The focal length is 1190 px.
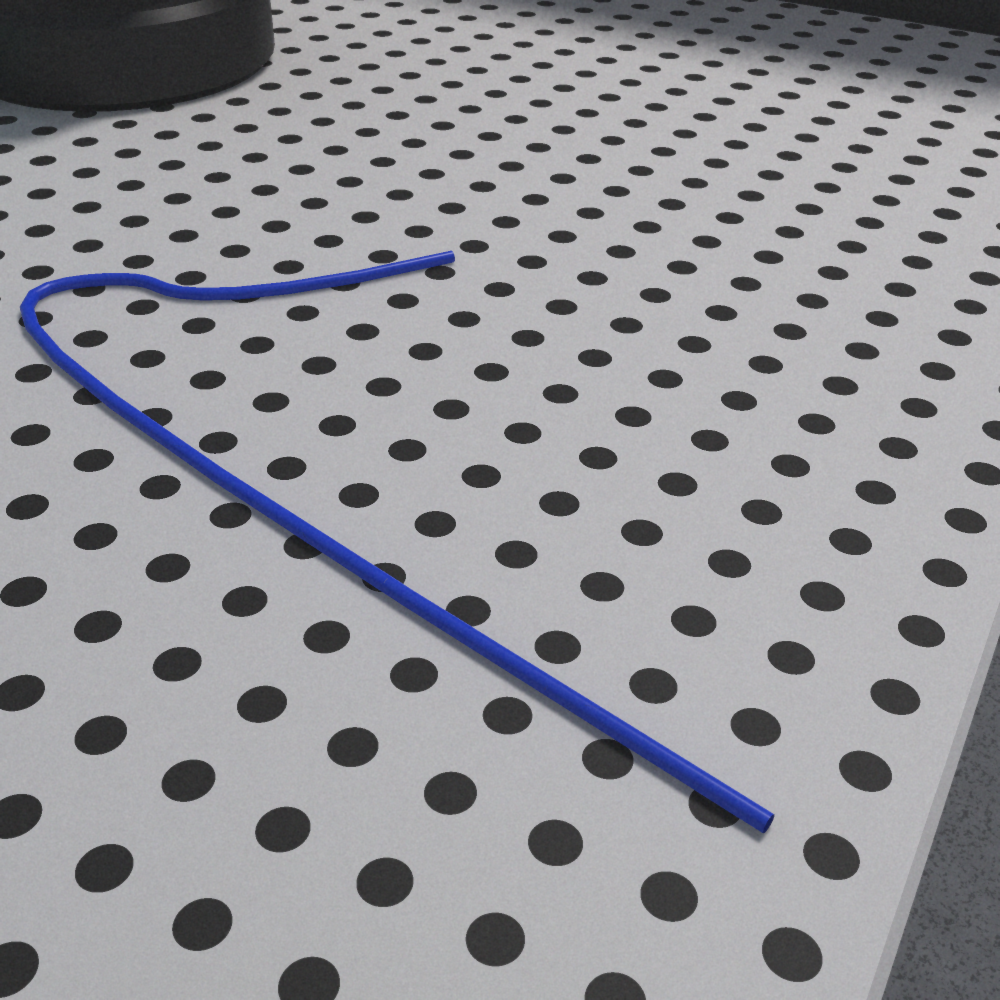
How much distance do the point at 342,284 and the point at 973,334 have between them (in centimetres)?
17.7

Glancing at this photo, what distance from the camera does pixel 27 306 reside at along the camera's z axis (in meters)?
0.33

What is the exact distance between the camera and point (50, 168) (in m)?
0.41

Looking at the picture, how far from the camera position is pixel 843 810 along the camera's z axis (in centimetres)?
20.1

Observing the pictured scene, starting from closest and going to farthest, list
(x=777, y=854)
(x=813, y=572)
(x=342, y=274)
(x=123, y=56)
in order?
(x=777, y=854), (x=813, y=572), (x=342, y=274), (x=123, y=56)

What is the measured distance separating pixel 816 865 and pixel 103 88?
1.251ft

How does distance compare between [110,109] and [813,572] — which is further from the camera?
[110,109]

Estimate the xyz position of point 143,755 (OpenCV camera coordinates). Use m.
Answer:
(-0.062, 0.045, 0.208)

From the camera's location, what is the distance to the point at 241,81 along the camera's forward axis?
0.48 metres

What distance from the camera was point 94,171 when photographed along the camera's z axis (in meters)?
0.41

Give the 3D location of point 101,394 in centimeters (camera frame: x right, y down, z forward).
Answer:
(-9.8, -2.6, 29.2)

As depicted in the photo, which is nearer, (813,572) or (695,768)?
(695,768)

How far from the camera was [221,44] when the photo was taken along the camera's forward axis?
0.46 m

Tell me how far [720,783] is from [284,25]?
0.45 m

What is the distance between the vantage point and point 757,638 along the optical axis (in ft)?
0.77

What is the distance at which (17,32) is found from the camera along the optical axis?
0.43 meters

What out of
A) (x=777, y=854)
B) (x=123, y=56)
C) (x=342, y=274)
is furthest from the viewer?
(x=123, y=56)

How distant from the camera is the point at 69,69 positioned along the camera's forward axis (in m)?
0.44

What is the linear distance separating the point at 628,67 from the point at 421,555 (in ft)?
1.06

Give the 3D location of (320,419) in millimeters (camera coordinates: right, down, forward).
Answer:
(-44, -20, 291)

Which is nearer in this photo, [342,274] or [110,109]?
[342,274]

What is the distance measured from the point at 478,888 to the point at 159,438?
14.0 centimetres

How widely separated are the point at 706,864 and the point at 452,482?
0.11m
